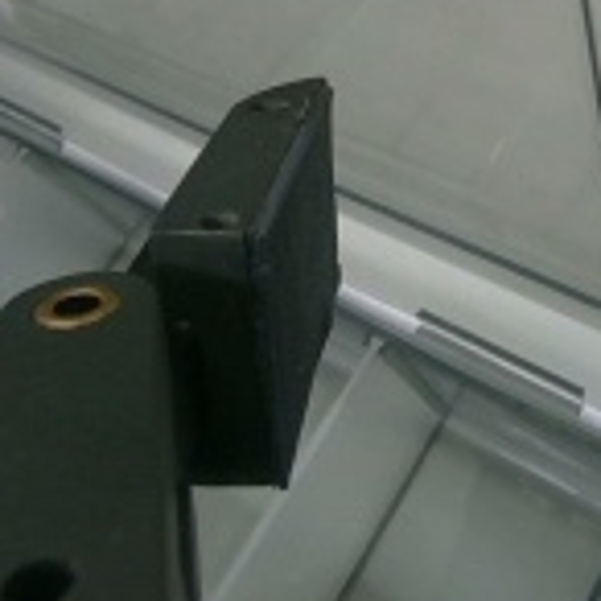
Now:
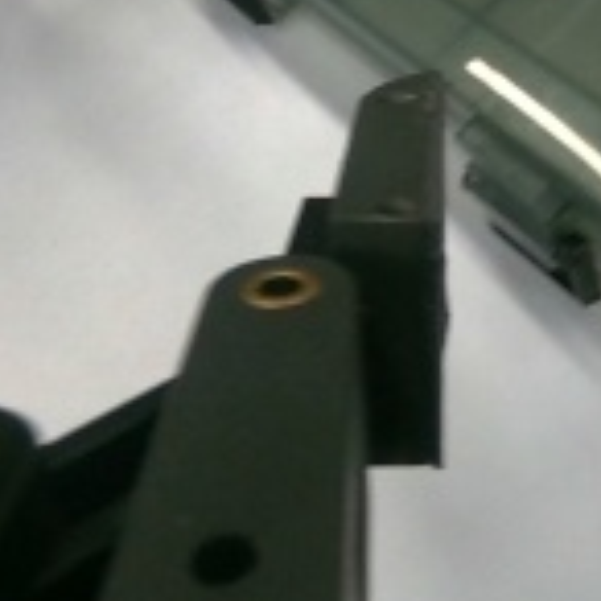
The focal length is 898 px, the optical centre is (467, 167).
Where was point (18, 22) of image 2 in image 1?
out of view
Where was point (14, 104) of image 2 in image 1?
out of view
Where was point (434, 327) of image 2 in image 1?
on the gripper
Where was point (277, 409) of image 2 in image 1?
on the gripper
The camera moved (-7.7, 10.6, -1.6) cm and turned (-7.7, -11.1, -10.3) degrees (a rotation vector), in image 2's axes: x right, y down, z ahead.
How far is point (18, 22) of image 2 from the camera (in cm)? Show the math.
Match in image 1: out of view, so can't triangulate
Depth by eye ~ 27.0 cm
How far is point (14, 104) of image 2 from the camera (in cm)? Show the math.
Match in image 1: out of view, so can't triangulate
Depth by eye ~ 25.3 cm
